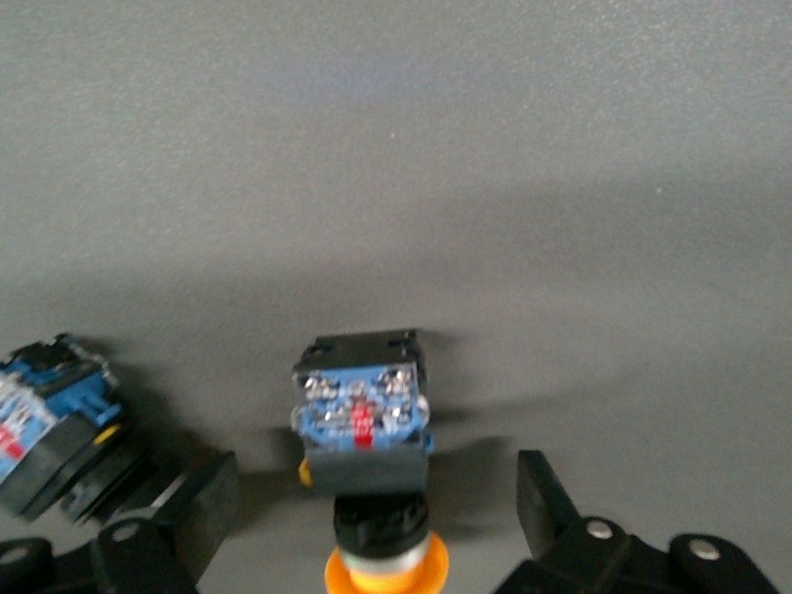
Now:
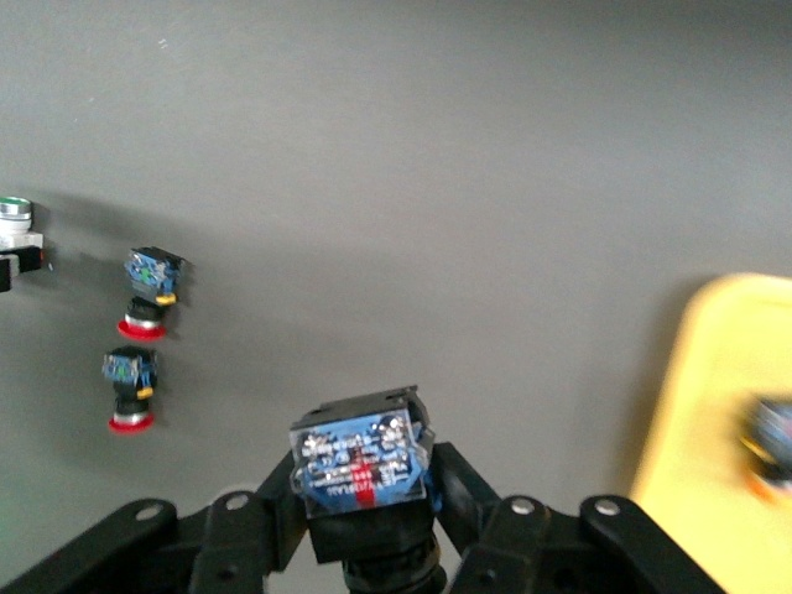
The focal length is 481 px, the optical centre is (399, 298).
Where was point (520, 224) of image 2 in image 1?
[646, 39]
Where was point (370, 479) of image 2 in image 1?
moved
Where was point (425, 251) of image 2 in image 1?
[409, 205]
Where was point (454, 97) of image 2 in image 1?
out of view
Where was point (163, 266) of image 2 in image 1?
out of view
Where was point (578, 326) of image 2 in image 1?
out of view
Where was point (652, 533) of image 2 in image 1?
on the gripper
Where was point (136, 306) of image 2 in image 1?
out of view
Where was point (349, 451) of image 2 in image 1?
moved
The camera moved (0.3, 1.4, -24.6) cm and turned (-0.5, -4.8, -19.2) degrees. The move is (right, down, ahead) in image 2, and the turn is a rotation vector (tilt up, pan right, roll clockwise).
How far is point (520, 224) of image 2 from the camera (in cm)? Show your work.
Same point in image 1: (646, 39)
Lens distortion: small
Corrected for the turn = (646, 39) rotated by (0.5, 4.8, 19.2) degrees = (778, 127)
Shift in x = 778 - 520 = 258 px
Pixels from centre = 778 - 399 = 379 px
Depth = (focal length * move right - pixels from centre * move ahead) / shift = (481 * 0.3 - 379 * (-24.6)) / 258 = (144.3 - (-9323.4)) / 258 = 9467.7 / 258 = 36.7 cm
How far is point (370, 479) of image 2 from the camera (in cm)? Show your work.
Same point in image 1: it moved, so can't triangulate
Depth by eye ~ 12.5 cm
